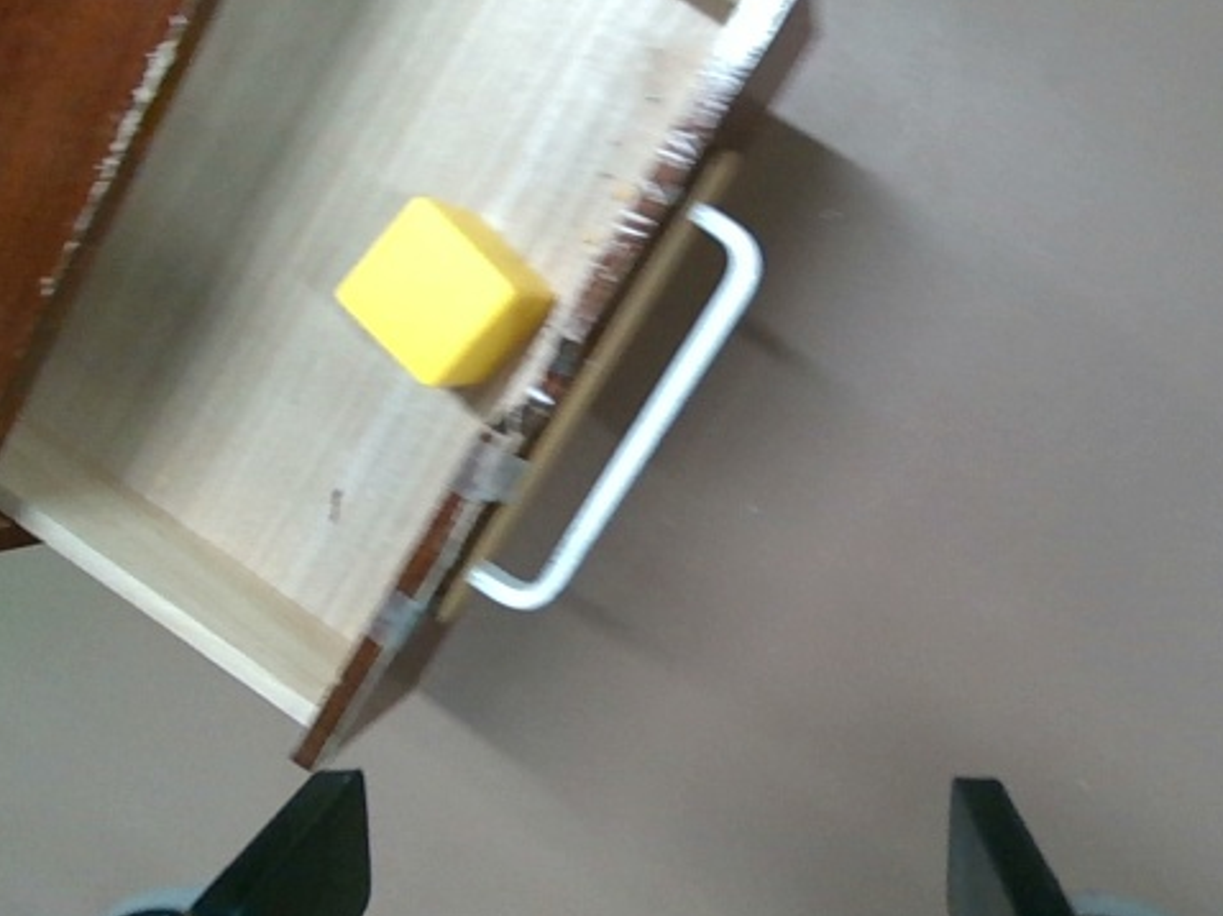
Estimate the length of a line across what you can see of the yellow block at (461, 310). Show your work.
Physical size ≈ 6.2 cm
Edges: (380, 236), (512, 357)
Size in the image = sqrt((512 - 380)^2 + (357 - 236)^2) = 179 px
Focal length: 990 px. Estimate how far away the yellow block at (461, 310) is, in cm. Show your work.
Depth = focal length * physical size / size in the image = 990 * 6.2 / 179 = 34.3 cm
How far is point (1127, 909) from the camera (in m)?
0.479
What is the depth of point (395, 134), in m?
0.393
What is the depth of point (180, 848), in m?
0.578
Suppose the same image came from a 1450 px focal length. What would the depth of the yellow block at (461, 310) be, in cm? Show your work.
Depth = focal length * physical size / size in the image = 1450 * 6.2 / 179 = 50.2 cm
